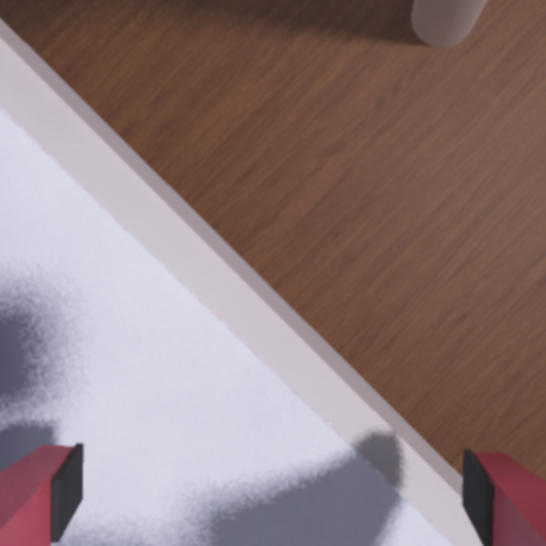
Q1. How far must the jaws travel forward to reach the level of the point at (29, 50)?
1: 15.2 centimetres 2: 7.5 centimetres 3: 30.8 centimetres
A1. 2

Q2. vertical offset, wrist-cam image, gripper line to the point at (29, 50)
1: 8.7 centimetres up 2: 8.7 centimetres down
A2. 1

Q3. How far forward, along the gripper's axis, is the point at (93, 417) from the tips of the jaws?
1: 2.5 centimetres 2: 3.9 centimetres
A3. 2

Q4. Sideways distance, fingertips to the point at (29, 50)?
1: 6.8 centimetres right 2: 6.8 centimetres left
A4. 2

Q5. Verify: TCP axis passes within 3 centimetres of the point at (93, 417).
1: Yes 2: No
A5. 2

